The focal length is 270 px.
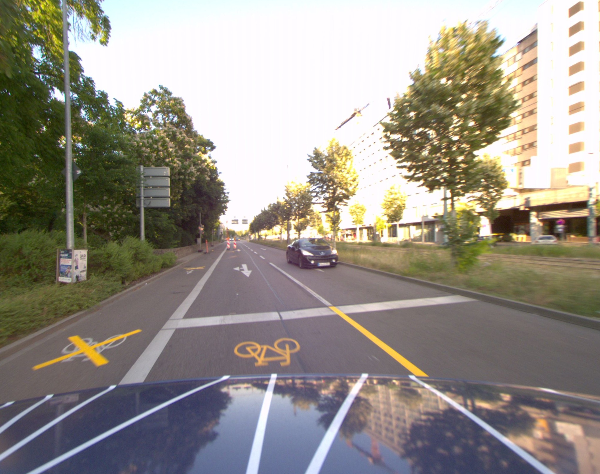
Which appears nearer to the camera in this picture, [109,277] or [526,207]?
[109,277]

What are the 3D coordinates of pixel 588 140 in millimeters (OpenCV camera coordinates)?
(39574, -13297, 41564)

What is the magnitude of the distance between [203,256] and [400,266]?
16935 mm

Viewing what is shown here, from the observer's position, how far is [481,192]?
21.1 m

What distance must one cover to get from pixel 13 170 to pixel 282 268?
10116 mm

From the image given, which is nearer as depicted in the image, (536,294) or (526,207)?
(536,294)

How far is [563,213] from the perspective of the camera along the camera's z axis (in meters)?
35.3

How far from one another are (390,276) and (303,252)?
12.9 feet

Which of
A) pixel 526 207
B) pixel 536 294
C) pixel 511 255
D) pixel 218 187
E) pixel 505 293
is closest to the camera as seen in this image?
pixel 536 294

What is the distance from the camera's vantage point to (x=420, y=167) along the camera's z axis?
8021mm

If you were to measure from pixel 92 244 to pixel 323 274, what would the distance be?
10824 mm

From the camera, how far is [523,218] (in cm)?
4527

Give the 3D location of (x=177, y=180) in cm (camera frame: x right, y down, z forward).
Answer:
(-851, -388, 1778)

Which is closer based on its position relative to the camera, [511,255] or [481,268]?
[481,268]

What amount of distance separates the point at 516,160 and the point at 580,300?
195 ft

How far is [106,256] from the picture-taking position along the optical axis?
8277 mm

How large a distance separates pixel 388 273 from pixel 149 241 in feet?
50.0

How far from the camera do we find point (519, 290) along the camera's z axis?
702cm

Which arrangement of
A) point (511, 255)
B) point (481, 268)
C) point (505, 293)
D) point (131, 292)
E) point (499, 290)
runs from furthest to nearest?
point (511, 255)
point (481, 268)
point (131, 292)
point (499, 290)
point (505, 293)

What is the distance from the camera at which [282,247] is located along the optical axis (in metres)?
29.8

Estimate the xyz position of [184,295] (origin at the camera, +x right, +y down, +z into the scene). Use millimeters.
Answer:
(-3463, 1719, 7611)

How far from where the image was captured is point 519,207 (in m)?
45.5

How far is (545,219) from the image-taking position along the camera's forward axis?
4233 centimetres
